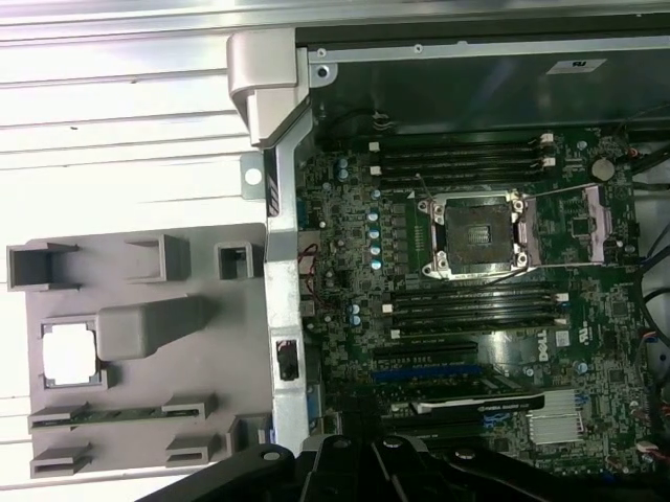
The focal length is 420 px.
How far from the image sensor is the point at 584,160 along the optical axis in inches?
14.37

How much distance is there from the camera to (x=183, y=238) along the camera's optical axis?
0.369m

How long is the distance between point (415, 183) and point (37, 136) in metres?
0.346

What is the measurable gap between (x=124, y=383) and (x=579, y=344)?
401 mm

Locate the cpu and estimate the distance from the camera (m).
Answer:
(72, 355), 0.348 m

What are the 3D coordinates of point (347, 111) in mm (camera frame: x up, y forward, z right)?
(105, 300, 9)

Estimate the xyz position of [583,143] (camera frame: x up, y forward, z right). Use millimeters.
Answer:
(100, 363, 220)

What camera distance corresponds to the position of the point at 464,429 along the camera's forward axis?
349 mm

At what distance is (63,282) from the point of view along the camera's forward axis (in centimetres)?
34.7

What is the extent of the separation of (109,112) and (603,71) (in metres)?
0.397

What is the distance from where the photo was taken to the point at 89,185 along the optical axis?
1.227 feet

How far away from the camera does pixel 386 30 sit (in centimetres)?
21.1

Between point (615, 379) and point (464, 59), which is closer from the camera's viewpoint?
point (464, 59)

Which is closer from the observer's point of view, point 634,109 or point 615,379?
point 634,109

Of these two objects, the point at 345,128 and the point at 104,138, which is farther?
the point at 104,138

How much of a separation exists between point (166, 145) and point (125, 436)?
26.2cm

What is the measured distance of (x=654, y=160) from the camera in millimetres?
374

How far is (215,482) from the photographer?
0.094 m
